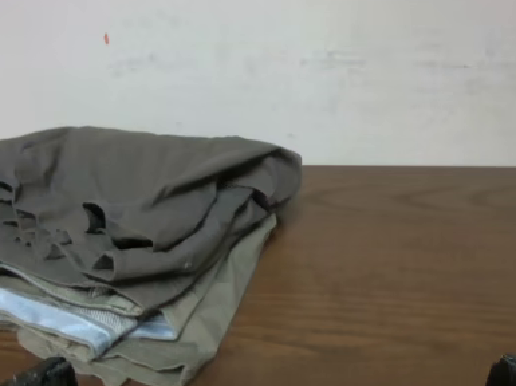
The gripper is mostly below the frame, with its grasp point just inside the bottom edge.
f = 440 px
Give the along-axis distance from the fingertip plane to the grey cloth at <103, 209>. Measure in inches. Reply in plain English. 8.0 in in the pointing direction.
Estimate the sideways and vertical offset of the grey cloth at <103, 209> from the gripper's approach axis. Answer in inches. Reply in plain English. You'd move 4.9 in left and 2.0 in down.
